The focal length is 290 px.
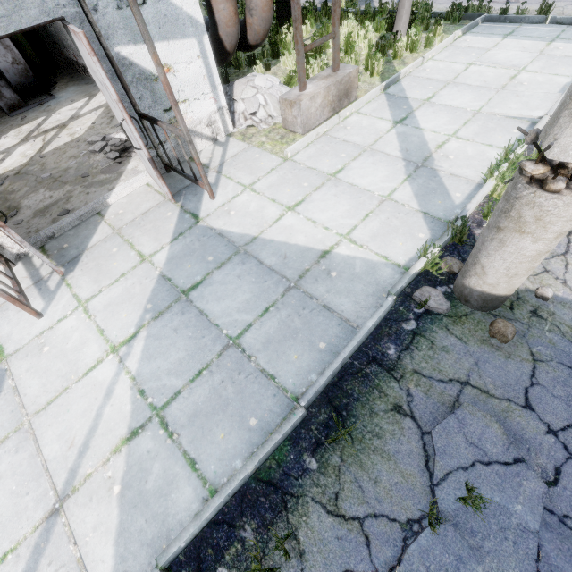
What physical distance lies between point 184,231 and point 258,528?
3.75 meters

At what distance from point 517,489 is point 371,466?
40.6 inches

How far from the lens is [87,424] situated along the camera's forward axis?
2850mm

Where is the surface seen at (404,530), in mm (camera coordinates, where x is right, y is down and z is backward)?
(863, 1781, -2084)

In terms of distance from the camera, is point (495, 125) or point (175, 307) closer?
point (175, 307)

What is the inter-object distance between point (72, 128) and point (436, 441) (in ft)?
31.8

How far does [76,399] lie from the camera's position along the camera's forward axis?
3.03m

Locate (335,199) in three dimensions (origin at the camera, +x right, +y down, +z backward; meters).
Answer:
(0.75, -1.31, -4.35)

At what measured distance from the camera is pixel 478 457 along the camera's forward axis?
222 centimetres

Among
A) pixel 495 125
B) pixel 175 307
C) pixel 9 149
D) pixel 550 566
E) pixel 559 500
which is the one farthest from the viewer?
pixel 9 149

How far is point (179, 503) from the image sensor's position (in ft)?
7.76

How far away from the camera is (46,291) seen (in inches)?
159

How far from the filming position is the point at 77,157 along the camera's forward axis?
20.2 ft

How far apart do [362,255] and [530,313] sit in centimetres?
181

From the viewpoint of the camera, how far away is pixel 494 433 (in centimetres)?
228

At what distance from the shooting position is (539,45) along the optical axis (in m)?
6.57

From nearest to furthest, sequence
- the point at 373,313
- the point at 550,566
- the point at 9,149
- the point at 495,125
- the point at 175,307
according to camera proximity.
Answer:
the point at 550,566 < the point at 373,313 < the point at 175,307 < the point at 495,125 < the point at 9,149

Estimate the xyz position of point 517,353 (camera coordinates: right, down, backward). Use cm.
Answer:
(218, 64, -269)

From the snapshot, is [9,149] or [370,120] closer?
[370,120]

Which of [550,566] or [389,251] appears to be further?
[389,251]

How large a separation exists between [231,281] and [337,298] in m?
1.36

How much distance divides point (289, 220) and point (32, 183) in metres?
5.48

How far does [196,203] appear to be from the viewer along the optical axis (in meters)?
4.78
